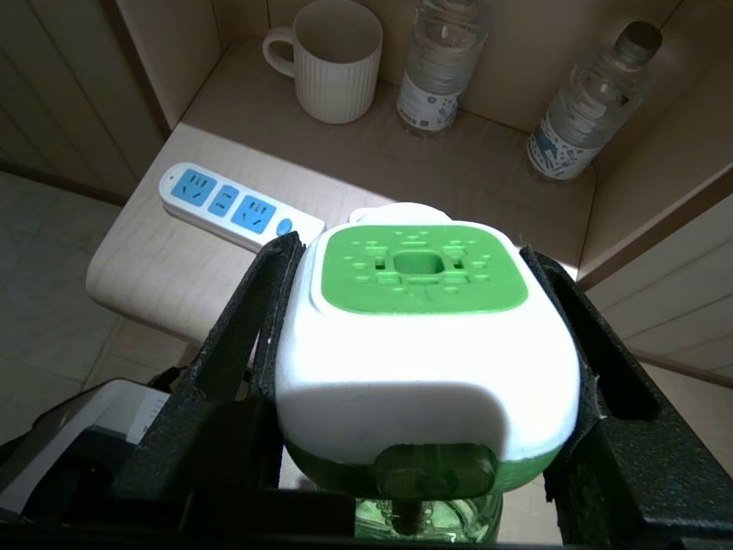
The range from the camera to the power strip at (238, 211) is 485 mm.
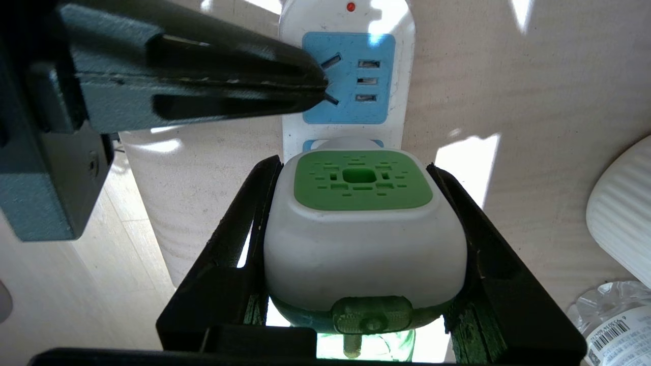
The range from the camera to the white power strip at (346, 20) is 129 mm.
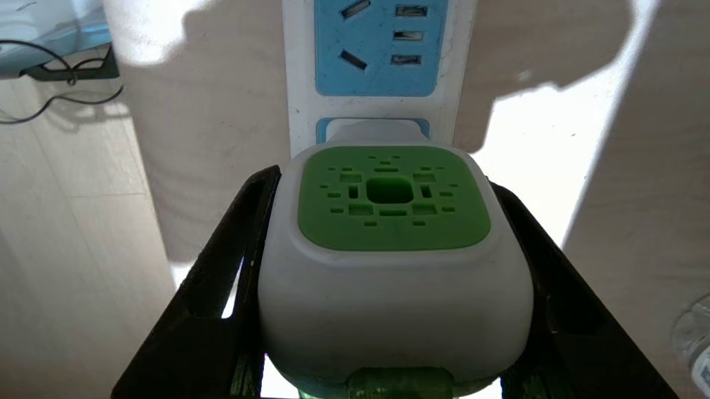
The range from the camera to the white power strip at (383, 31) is 122 mm.
